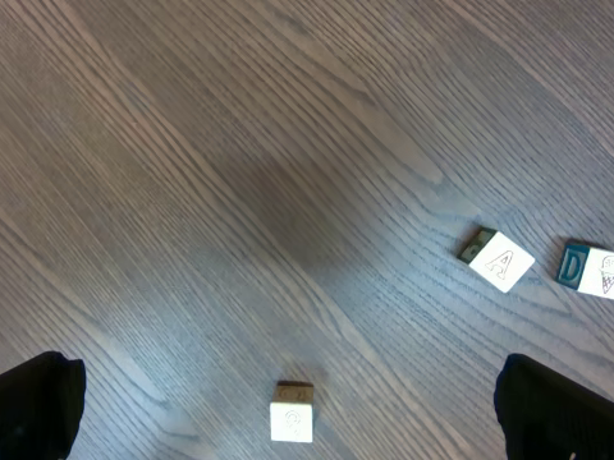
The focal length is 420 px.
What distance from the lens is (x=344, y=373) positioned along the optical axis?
12.78 inches

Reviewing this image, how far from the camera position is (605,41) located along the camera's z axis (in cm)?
29.1

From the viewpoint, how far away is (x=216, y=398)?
0.34 m

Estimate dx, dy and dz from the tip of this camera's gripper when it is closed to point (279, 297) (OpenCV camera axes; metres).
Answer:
(-0.013, 0.018, 0.228)

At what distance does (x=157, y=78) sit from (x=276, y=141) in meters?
0.11

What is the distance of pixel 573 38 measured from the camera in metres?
0.29

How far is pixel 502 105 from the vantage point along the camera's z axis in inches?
11.77

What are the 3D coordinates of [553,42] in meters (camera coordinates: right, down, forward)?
(0.166, -0.127, 0.293)

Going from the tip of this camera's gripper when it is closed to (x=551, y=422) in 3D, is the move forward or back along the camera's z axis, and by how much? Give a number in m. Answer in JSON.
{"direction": "back", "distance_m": 0.017}

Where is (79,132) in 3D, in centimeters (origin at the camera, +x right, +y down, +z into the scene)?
(-18.5, -8.0, 32.3)

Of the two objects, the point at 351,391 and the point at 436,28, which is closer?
the point at 436,28

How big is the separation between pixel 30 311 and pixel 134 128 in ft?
0.61

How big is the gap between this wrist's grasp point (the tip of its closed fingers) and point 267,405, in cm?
26.2

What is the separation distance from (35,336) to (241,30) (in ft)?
1.02

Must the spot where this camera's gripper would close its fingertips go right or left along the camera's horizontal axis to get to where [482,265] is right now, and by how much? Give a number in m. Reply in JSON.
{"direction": "right", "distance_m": 0.123}

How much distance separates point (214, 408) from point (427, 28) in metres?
0.33

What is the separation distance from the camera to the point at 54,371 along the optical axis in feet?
0.27

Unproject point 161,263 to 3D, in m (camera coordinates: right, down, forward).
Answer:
(-0.118, 0.027, 0.328)

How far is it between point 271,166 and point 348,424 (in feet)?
0.69

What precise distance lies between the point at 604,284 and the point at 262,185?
235mm

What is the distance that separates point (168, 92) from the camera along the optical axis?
31.5 cm

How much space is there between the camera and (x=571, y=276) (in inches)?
11.31

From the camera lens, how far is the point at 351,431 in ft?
1.08

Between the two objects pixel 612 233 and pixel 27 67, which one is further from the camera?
pixel 27 67
